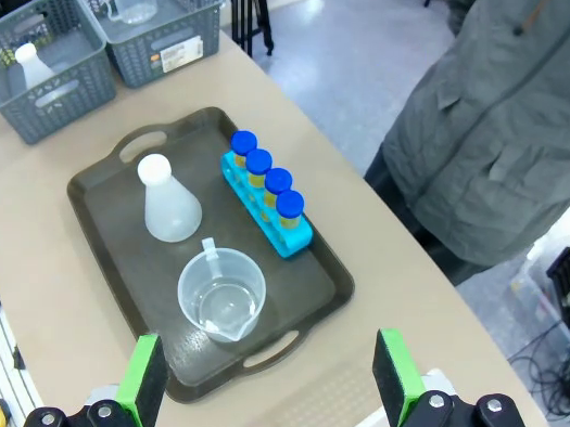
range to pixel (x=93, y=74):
23.3 inches
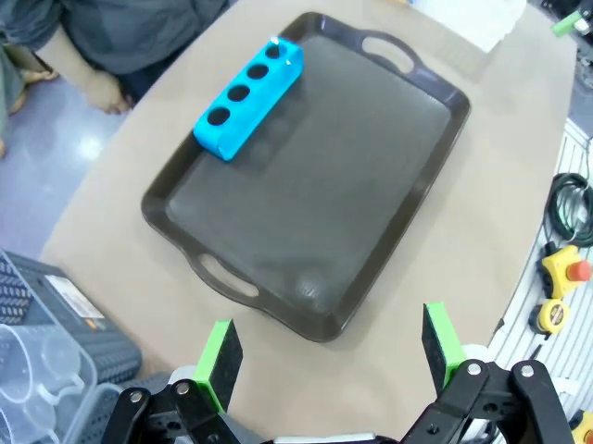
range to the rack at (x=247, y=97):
14.7 inches
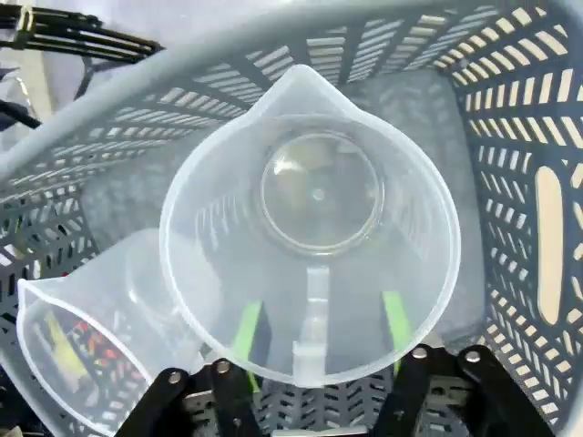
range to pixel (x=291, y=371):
4.0 inches
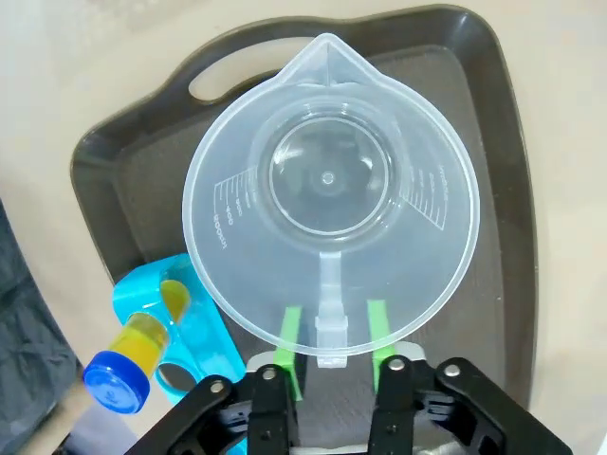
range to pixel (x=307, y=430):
11.2 inches
